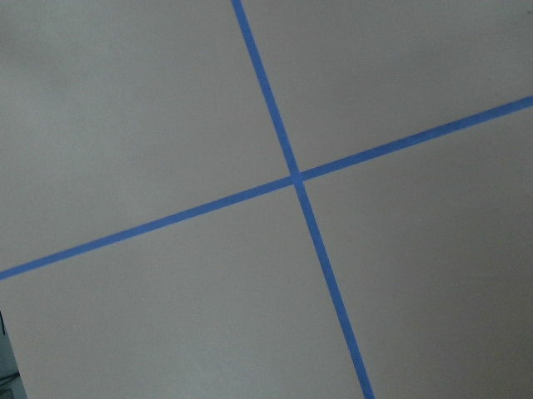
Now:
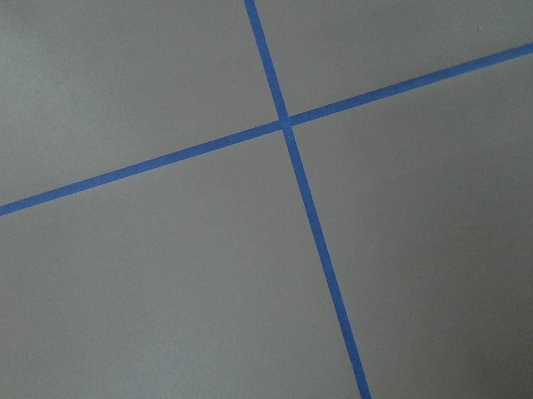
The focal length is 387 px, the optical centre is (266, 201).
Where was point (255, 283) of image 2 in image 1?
[272, 330]
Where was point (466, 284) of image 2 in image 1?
[483, 335]
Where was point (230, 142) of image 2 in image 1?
[245, 197]
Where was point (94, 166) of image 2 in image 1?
[123, 221]
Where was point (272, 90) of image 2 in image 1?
[284, 146]
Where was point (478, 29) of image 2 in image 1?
[490, 78]
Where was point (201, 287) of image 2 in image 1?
[223, 333]
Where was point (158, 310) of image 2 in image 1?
[184, 354]
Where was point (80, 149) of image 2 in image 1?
[110, 206]
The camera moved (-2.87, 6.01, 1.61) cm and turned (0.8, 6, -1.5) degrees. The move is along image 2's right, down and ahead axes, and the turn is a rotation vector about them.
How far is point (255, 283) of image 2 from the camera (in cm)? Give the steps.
Match in image 1: (272, 330)
Lens distortion: small
Without the rotation = (272, 330) rotated by (-0.8, -6, 1.5) degrees = (228, 336)
Parallax in y = 336 - 283 = 53 px
Pixels from centre = 336 - 201 = 135 px
Depth = (focal length × move down - pixels from centre × move ahead) / parallax = (387 × 6.01 - 135 × 1.61) / 53 = (2325.87 - 217.35) / 53 = 2108.52 / 53 = 39.8 cm
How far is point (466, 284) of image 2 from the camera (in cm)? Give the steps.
Match in image 1: (483, 335)
Lens distortion: small
Without the rotation = (483, 335) rotated by (-0.8, -6, 1.5) degrees = (430, 339)
Parallax in y = 339 - 284 = 55 px
Pixels from centre = 339 - 201 = 138 px
Depth = (focal length × move down - pixels from centre × move ahead) / parallax = (387 × 6.01 - 138 × 1.61) / 55 = (2325.87 - 222.18) / 55 = 2103.69 / 55 = 38.2 cm
